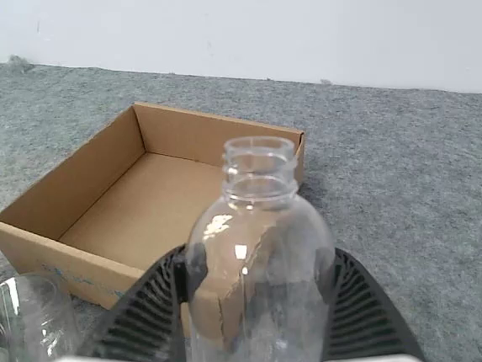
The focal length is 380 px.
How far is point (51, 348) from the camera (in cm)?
21.5
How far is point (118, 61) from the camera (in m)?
0.488
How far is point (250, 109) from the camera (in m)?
0.411
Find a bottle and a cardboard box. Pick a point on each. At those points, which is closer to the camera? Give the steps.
Bottle: pixel (264, 242), depth ≈ 10.8 cm
Cardboard box: pixel (122, 202), depth ≈ 30.5 cm
Comparison: 10.8 < 30.5
Closer to the camera: bottle
